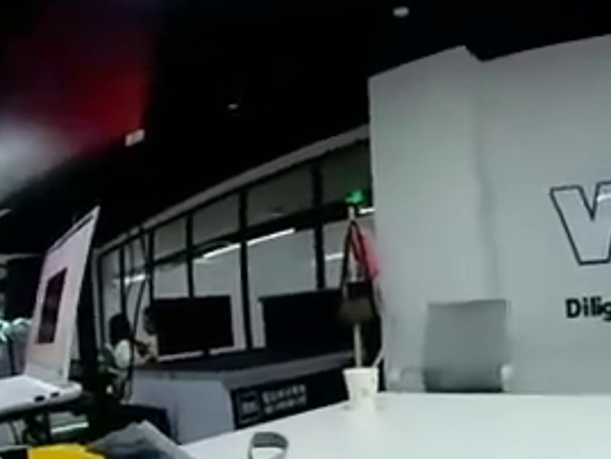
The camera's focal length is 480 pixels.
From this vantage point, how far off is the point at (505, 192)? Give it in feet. Approximately 8.7 feet.
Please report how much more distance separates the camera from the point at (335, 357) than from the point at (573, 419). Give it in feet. Roughly 6.9 feet.
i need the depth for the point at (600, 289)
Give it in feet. Estimated at 7.3 feet.
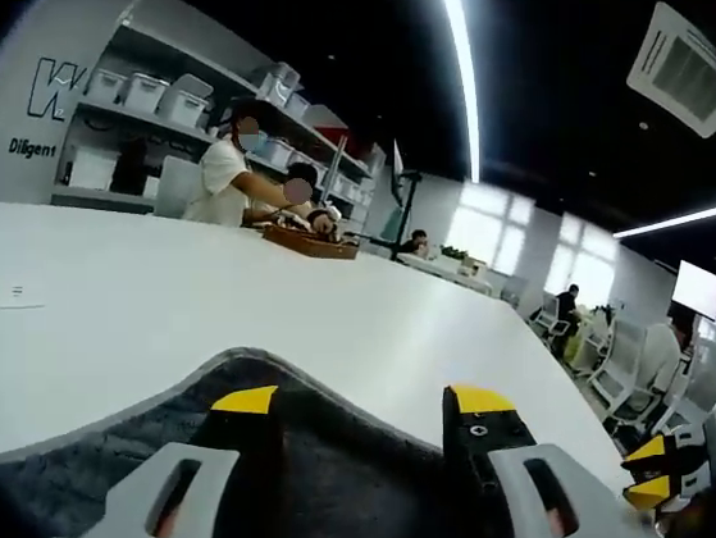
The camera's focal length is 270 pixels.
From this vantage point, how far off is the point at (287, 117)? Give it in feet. Approximately 7.8 feet.
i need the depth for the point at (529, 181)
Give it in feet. Estimated at 13.6 feet.
